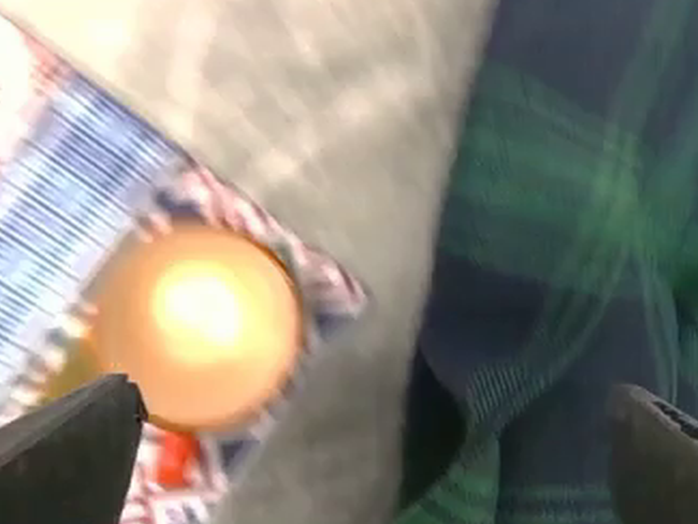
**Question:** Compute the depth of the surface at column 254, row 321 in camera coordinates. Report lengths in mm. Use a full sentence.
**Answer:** Along the camera's viewing axis, the surface at column 254, row 321 is 261 mm out.

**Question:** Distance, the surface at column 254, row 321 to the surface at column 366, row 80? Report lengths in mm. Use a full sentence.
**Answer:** The distance of the surface at column 254, row 321 from the surface at column 366, row 80 is about 115 mm.

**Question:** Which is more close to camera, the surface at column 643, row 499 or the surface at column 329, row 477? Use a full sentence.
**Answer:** Of the surface at column 643, row 499 and the surface at column 329, row 477, the shallower in depth is the surface at column 643, row 499.

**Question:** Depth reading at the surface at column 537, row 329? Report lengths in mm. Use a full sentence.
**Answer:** By my estimate, the surface at column 537, row 329 is 234 mm from the camera.

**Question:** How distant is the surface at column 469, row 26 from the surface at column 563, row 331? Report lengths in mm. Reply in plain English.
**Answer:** Straight-line distance, the surface at column 563, row 331 to the surface at column 469, row 26: 155 mm.

